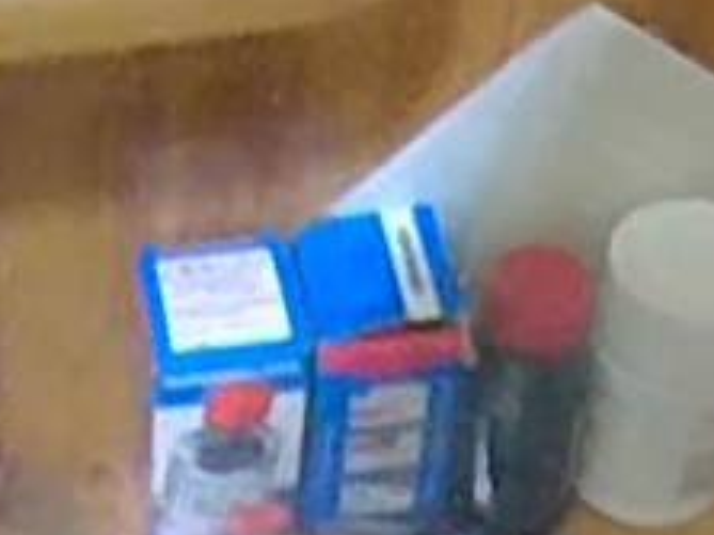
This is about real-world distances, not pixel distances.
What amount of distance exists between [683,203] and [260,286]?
0.413ft

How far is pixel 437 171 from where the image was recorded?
1.906 feet

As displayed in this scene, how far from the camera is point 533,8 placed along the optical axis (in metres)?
0.553

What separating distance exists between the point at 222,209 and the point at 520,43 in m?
0.096

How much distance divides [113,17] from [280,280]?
183 mm

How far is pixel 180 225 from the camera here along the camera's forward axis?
1.921ft

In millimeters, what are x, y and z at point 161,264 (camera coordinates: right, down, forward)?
(-52, -1, 563)

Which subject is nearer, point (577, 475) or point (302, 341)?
point (302, 341)

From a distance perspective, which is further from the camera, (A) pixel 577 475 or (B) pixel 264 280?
(A) pixel 577 475

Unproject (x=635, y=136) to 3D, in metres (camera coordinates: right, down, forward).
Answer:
(0.079, -0.037, 0.584)

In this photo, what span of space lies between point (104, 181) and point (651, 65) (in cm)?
15.3

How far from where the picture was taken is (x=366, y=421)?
582mm

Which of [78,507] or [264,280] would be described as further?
[78,507]

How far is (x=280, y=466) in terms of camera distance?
58.9 centimetres

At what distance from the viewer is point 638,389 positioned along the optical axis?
23.51 inches

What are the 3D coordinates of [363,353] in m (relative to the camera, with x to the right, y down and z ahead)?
(0.002, 0.023, 0.564)

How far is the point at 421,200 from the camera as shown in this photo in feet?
1.924

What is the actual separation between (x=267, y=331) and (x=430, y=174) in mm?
66

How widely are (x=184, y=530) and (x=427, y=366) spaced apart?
0.285 feet

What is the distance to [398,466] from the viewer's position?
0.603 m

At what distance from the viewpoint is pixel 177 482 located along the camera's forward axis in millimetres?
586
